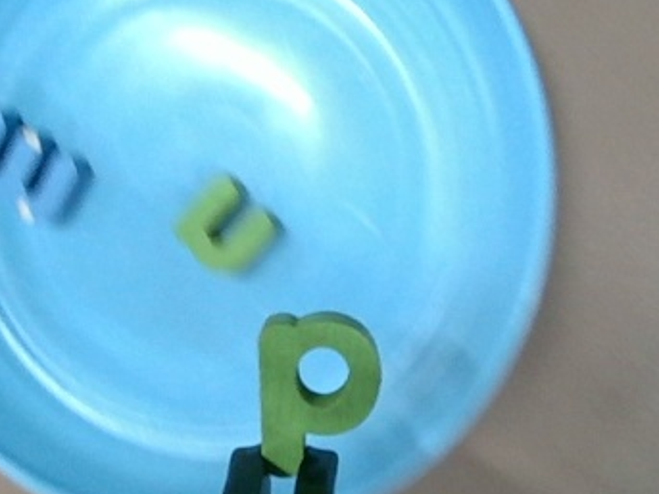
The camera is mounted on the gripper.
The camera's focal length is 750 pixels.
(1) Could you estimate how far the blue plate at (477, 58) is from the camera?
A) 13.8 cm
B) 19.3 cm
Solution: B
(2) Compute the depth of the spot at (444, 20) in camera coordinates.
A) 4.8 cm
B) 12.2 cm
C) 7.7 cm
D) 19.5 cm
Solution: D
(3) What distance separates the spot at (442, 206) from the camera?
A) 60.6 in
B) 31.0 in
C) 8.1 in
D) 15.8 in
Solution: C
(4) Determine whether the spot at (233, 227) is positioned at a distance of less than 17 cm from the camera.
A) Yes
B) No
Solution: B
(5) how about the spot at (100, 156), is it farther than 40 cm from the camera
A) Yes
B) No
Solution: B
